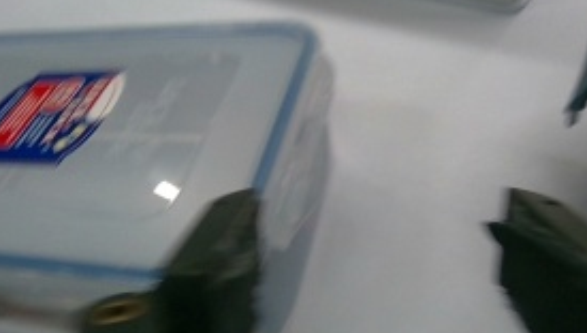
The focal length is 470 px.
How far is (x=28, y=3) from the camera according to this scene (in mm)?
439

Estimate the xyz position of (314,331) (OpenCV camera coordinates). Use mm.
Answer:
(8, 64, 176)

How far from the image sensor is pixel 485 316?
0.163m

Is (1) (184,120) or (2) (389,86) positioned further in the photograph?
(2) (389,86)

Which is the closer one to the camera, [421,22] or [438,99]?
[438,99]

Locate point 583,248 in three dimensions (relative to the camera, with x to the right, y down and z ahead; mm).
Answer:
(47, 13, 70)

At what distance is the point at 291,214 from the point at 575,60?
19.3cm

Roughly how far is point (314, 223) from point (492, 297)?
0.082 m

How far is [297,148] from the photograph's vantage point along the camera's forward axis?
6.25 inches

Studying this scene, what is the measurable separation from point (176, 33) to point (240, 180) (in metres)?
0.092

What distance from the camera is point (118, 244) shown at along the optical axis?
0.439 feet

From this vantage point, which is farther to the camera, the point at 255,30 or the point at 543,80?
the point at 543,80

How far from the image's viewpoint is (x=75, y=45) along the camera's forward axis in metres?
0.214

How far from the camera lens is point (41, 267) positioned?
0.439 feet

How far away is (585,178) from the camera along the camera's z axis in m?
0.192

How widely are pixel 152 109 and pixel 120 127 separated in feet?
0.041

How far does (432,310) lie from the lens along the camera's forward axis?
17.0 cm

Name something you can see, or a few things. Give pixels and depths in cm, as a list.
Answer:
- rectangular container (101, 144): 16.5 cm
